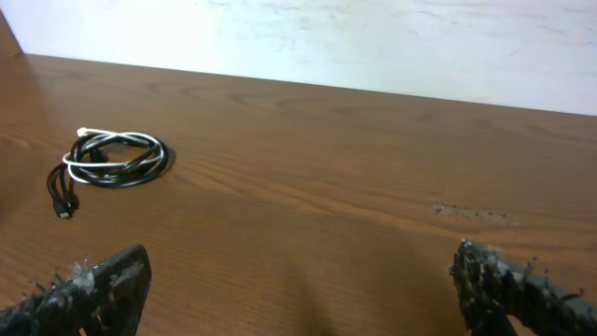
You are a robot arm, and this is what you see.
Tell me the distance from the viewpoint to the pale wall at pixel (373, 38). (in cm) 51.7 centimeters
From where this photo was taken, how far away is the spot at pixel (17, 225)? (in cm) 31.2 centimeters
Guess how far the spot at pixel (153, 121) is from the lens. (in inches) 19.2 inches
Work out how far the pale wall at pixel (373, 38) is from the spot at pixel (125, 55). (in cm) 57.6 centimeters
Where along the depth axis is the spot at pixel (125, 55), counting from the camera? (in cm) 71.4 centimeters
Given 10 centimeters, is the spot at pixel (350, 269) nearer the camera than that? no
